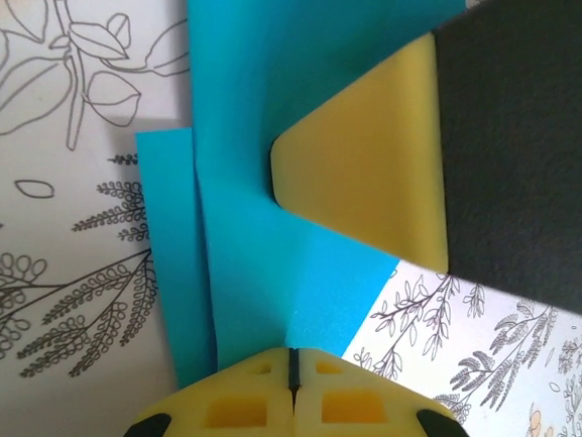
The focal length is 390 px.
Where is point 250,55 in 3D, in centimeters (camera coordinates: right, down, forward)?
(-0.8, -3.4, 8.2)

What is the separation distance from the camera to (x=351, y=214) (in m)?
0.07

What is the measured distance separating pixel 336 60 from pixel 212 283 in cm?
6.1

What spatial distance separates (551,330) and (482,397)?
0.06 metres

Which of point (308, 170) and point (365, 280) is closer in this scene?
point (308, 170)

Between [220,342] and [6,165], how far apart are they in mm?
52

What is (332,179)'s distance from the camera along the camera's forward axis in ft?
0.23

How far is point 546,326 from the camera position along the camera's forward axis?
0.18 meters

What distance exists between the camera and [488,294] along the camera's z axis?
0.15 m

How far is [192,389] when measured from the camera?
7.1 centimetres

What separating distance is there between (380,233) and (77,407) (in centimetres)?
6.2

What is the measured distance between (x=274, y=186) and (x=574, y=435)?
23.5cm

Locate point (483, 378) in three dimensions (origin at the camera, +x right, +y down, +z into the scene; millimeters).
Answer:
(75, 62, 151)

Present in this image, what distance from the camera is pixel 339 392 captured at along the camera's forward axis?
0.230 ft

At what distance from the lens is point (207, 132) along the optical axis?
79 millimetres

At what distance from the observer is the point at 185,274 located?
0.08m

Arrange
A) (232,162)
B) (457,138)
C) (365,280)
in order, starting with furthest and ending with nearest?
(365,280), (232,162), (457,138)

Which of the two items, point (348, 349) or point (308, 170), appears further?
point (348, 349)

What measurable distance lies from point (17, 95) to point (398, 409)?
8.0 cm

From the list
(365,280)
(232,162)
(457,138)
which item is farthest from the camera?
(365,280)

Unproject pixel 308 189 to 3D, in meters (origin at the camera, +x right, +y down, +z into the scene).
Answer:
(0.003, -0.006, 0.077)

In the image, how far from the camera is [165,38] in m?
0.07
